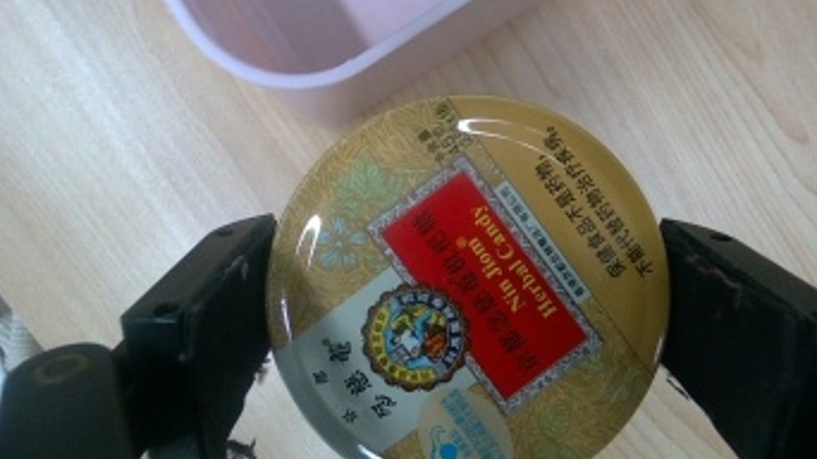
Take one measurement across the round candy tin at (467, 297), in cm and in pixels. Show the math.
True size ≈ 6.5 cm
Edge pixels: (268, 297), (667, 297)
Apparent size = 667 − 268 = 399 px
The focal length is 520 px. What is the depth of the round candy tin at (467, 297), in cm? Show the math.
Distance from the camera = focal length × true size / apparent size = 520 × 6.5 / 399 = 8.5 cm
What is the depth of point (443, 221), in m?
0.082
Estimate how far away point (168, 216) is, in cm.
22.9
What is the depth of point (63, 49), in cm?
21.8
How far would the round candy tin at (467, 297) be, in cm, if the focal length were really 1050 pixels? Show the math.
Distance from the camera = focal length × true size / apparent size = 1050 × 6.5 / 399 = 17.1 cm
